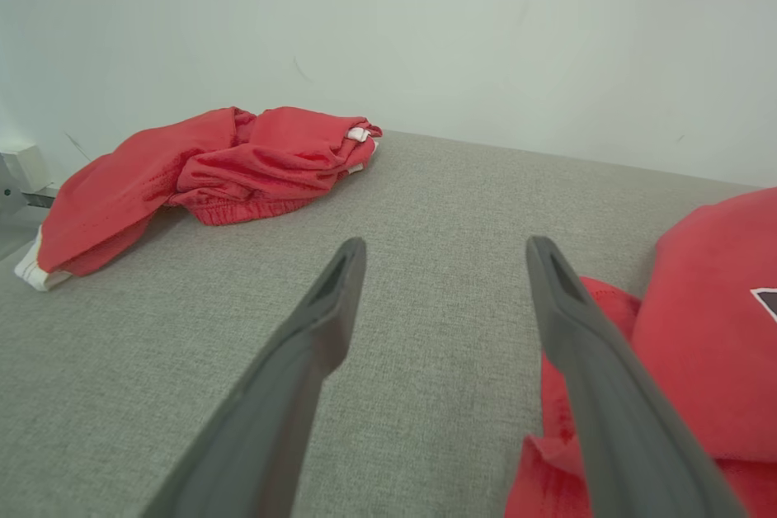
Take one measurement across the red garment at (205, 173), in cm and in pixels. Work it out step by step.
Physical size ≈ 24.1 cm
Endpoints: (43, 224), (368, 124)
Size in the image = √((368 − 43)² + (224 − 124)²) = 340 px
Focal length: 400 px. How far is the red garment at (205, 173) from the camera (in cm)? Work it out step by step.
Distance = focal length × physical size ÷ size in the image = 400 × 24.1 ÷ 340 = 28.4 cm
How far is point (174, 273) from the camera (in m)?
0.24
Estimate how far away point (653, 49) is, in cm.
54.2
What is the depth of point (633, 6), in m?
0.52
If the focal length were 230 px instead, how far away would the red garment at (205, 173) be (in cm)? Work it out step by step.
Distance = focal length × physical size ÷ size in the image = 230 × 24.1 ÷ 340 = 16.3 cm
